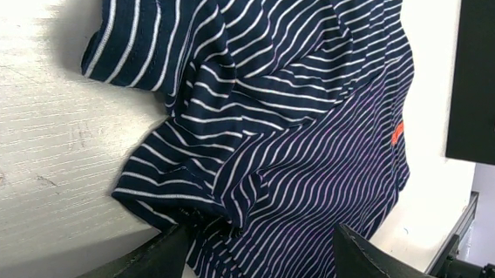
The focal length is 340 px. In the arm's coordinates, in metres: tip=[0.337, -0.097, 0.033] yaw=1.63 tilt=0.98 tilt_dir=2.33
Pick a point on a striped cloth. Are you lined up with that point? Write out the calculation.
Striped cloth: at (279, 60)
Where the gripper would land if lowered straight down: (234, 218)
Gap right in the image ≈ 0.034 m
Gap up in the image ≈ 0.071 m
Image right, in the arm's axes = (cos(yaw), sin(yaw)) = (cos(1.63), sin(1.63)) = (-0.059, 0.998)
Image up, in the arm's axes = (-sin(yaw), cos(yaw)) = (-0.998, -0.059)
Move = gap right * image right + gap up * image up = 0.034 * (-0.059, 0.998) + 0.071 * (-0.998, -0.059) = (-0.073, 0.030) m
Goal = tip + move = (0.337, -0.097) + (-0.073, 0.030) = (0.264, -0.067) m
Distance to move = sqrt((-0.073)^2 + 0.030^2) = 0.079 m
Lined up (within 0.02 m)? 0.079 >= 0.02, so no
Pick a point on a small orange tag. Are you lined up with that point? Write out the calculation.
Small orange tag: at (399, 130)
Where the gripper would land if lowered straight down: (234, 218)
Gap right in the image ≈ 0.222 m
Gap up in the image ≈ 0.016 m
Image right, in the arm's axes = (cos(yaw), sin(yaw)) = (cos(1.63), sin(1.63)) = (-0.059, 0.998)
Image up, in the arm's axes = (-sin(yaw), cos(yaw)) = (-0.998, -0.059)
Move = gap right * image right + gap up * image up = 0.222 * (-0.059, 0.998) + 0.016 * (-0.998, -0.059) = (-0.029, 0.221) m
Goal = tip + move = (0.337, -0.097) + (-0.029, 0.221) = (0.308, 0.124) m
Distance to move = sqrt((-0.029)^2 + 0.221^2) = 0.223 m
Lined up (within 0.02 m)? 0.223 >= 0.02, so no
